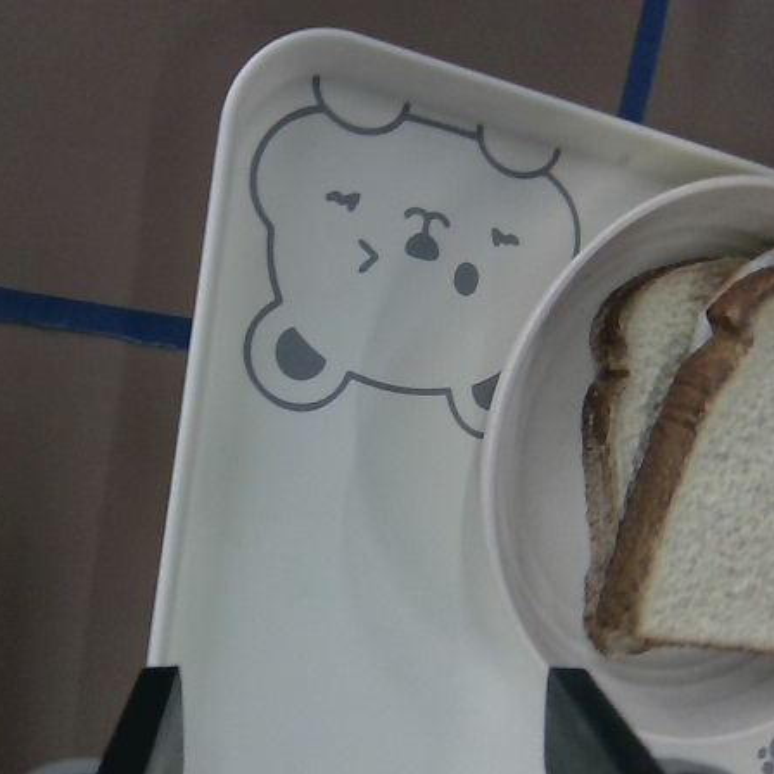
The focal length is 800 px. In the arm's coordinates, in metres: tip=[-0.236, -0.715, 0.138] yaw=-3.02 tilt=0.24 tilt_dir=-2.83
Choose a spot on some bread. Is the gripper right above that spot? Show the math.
Bread: at (729, 557)
Spot straight below the gripper: (267, 576)
Offset right in the image: about 0.157 m
Offset up in the image: about -0.001 m
Image right, in the arm's axes = (cos(yaw), sin(yaw)) = (cos(-3.02), sin(-3.02)) = (-0.993, -0.121)
Image up, in the arm's axes = (-sin(yaw), cos(yaw)) = (0.121, -0.993)
Move = offset right * image right + offset up * image up = 0.157 * (-0.993, -0.121) + (-0.001) * (0.121, -0.993) = (-0.156, -0.018) m
Goal = tip + move = (-0.236, -0.715) + (-0.156, -0.018) = (-0.392, -0.733) m
Length of the move = sqrt((-0.156)^2 + (-0.018)^2) = 0.157 m
Lined up (within 0.02 m)? 0.157 >= 0.02, so no
